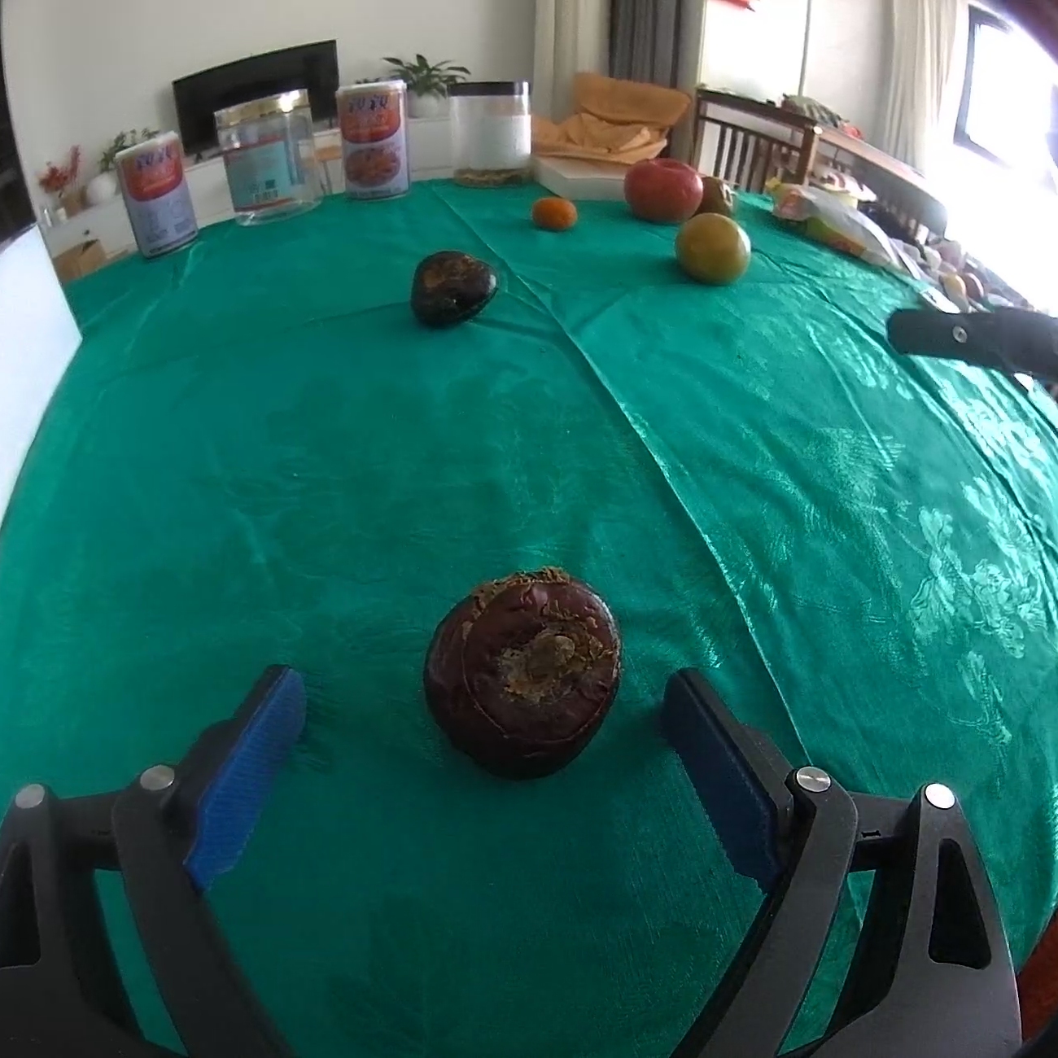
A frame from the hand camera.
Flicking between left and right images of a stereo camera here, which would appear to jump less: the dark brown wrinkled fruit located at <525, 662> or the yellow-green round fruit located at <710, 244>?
The yellow-green round fruit
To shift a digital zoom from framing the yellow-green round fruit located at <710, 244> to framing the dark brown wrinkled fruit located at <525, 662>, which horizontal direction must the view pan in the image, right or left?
Left
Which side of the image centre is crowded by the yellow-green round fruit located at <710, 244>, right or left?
Right
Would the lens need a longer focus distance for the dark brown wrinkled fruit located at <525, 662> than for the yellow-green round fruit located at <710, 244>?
No
